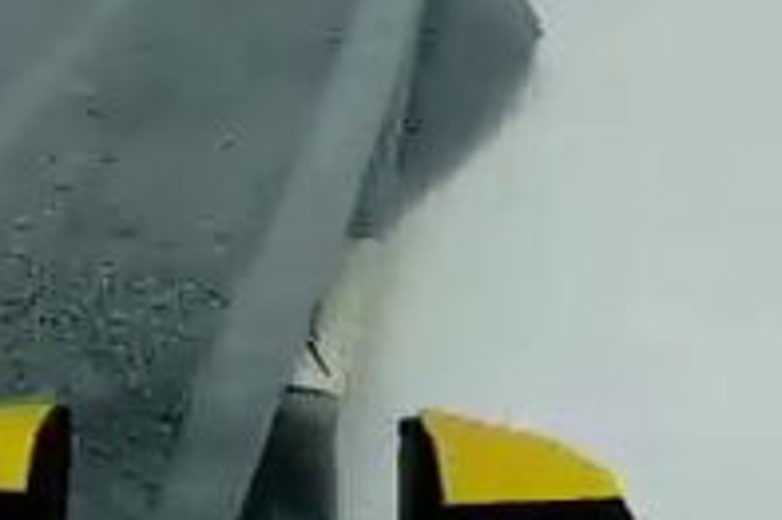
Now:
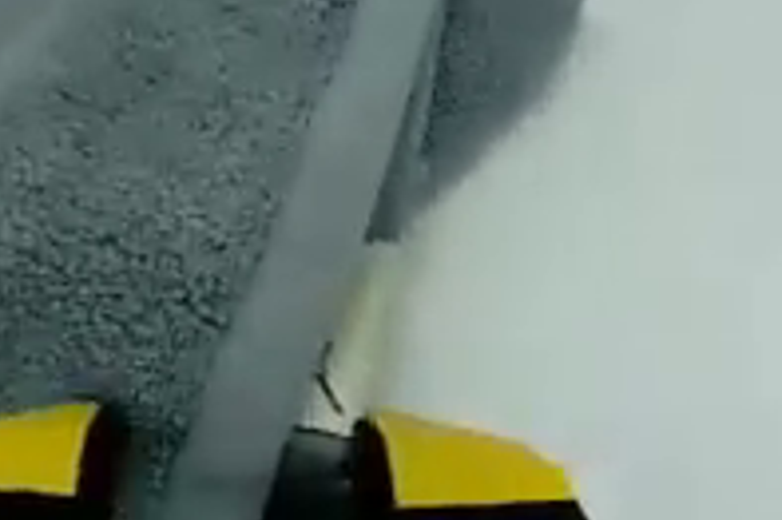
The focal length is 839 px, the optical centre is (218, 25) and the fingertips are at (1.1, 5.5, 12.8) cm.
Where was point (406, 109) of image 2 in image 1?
[380, 137]
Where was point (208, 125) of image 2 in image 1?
[211, 147]
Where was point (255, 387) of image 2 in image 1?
[243, 386]
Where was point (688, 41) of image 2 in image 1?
[635, 80]
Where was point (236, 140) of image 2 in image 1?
[235, 161]
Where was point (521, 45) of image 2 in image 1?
[482, 82]
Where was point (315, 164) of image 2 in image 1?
[299, 187]
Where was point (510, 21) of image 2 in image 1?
[472, 60]
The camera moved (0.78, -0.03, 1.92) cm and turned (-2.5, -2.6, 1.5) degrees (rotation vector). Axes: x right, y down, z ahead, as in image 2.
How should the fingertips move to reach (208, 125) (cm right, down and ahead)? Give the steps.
Same point in image 1: (211, 147)
Lens distortion: small
With the camera's turn undone = (211, 147) rotated by (2.5, 2.6, -1.5) degrees = (252, 110)
Shift in x = 252 - 208 = 44 px
Pixels from centre = 252 - 218 = 34 px
Depth = (focal length · move right - pixels from centre · move ahead) / shift = (839 · 0.78 - 34 · 1.92) / 44 = (654.42 - 65.28) / 44 = 589.14 / 44 = 13.4 cm
Right of the camera = (x - centre x) · depth / focal length = (208 - 218) · 13.4 / 839 = -0.2 cm
Down from the camera = (y - centre y) · depth / focal length = (125 - 25) · 13.4 / 839 = 1.6 cm
From the fingertips = (right, down, depth) - fingertips = (-0.2, 1.6, 13.4) - (1.1, 5.5, 12.8) = (-1.3, -3.9, 0.6) cm
If I closed now, would that point be between the fingertips? no
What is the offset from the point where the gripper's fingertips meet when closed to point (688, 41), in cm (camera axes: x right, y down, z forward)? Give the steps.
Same point in image 1: (635, 80)
Lens distortion: too large to triangulate
Depth by eye ≈ 16.9 cm
Right of the camera ≈ 10.6 cm
Down from the camera ≈ 0.4 cm
From the fingertips = (right, down, depth) - fingertips = (10.6, 0.4, 16.9) - (1.1, 5.5, 12.8) = (9.5, -5.1, 4.1) cm
If I closed now, would that point be between the fingertips? no
